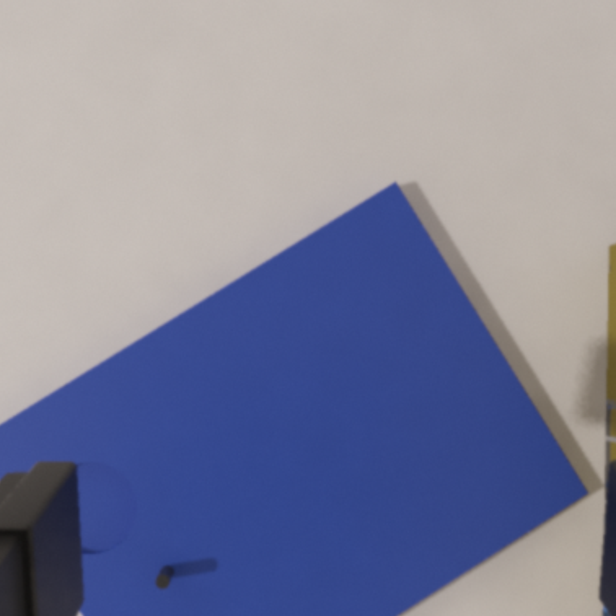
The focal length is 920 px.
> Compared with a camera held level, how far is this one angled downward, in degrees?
84 deg
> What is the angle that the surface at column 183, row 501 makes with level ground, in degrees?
0 deg
